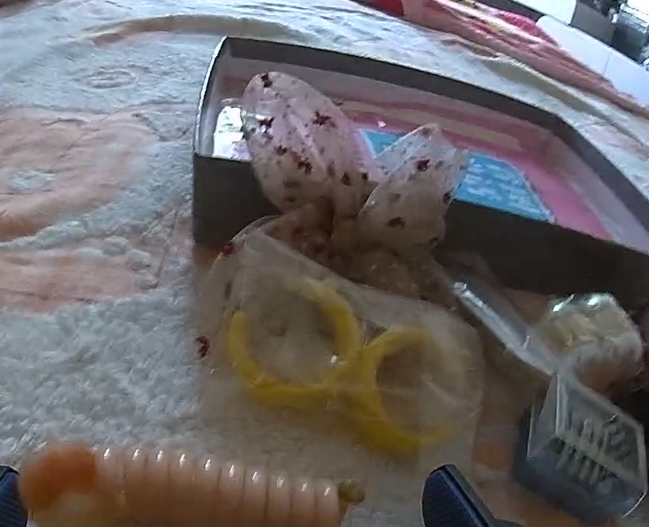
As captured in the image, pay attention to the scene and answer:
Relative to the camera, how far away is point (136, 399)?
124 millimetres

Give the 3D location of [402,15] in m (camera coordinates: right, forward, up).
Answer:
(0.159, 0.794, 0.448)

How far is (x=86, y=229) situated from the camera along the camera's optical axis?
0.598 feet

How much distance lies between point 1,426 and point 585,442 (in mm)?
167

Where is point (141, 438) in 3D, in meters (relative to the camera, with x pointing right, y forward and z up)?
(-0.047, 0.115, -0.046)

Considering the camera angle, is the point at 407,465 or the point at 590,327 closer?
the point at 407,465

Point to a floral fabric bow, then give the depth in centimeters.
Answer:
(326, 154), 15.6 centimeters

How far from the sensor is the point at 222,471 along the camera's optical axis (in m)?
0.098

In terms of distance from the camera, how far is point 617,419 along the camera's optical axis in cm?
13.3

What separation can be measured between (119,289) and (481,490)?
0.447ft

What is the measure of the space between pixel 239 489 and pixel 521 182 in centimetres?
30.0

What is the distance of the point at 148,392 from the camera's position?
0.127 metres

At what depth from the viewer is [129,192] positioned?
0.212 m

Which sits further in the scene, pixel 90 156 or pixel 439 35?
pixel 439 35

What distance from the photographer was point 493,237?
0.655 ft

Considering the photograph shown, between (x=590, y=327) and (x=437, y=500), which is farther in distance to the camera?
(x=590, y=327)

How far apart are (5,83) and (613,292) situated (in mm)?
442

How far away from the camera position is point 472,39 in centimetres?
76.7
